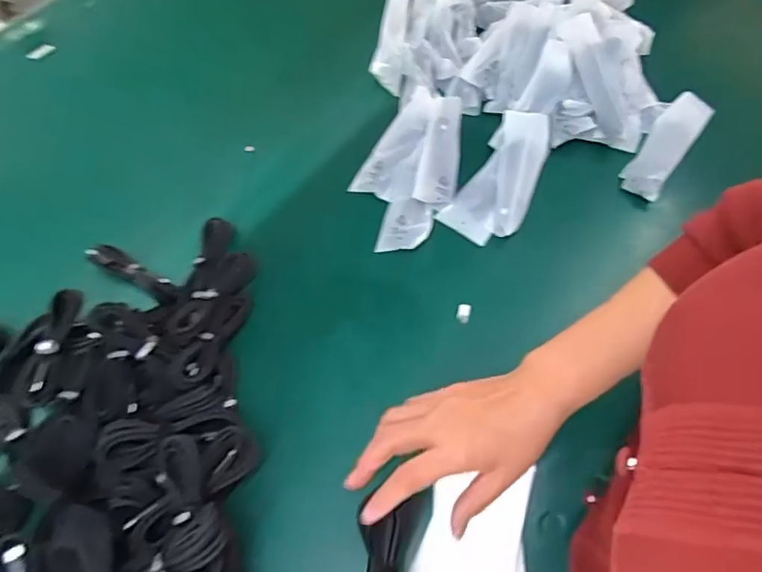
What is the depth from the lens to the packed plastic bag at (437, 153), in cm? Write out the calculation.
Edges: (453, 96), (433, 209)
Real span parallel to the image plane ≈ 13.8 cm
Apparent span = sqrt((453 - 433)^2 + (209 - 96)^2) = 115 px
Focal length ≈ 550 px
Depth = focal length * real span / apparent span = 550 * 13.8 / 115 = 66.0 cm
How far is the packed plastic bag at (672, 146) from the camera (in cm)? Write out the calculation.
Edges: (698, 97), (631, 195)
Real span parallel to the image plane ≈ 14.6 cm
Apparent span = sqrt((698 - 631)^2 + (195 - 97)^2) = 119 px
Depth = focal length * real span / apparent span = 550 * 14.6 / 119 = 67.5 cm
